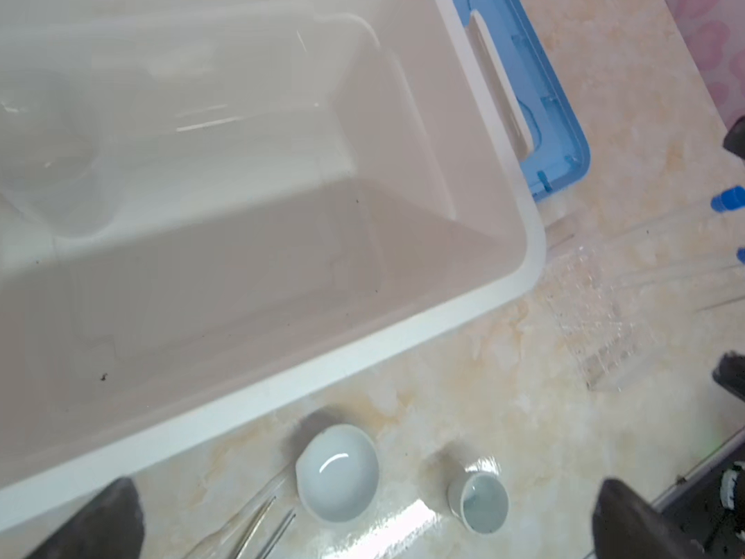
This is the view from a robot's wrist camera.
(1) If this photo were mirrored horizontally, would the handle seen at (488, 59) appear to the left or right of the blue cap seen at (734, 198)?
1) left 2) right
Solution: 2)
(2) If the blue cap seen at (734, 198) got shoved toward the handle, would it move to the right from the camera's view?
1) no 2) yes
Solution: 1)
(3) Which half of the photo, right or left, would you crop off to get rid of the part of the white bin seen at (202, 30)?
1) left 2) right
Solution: 1)
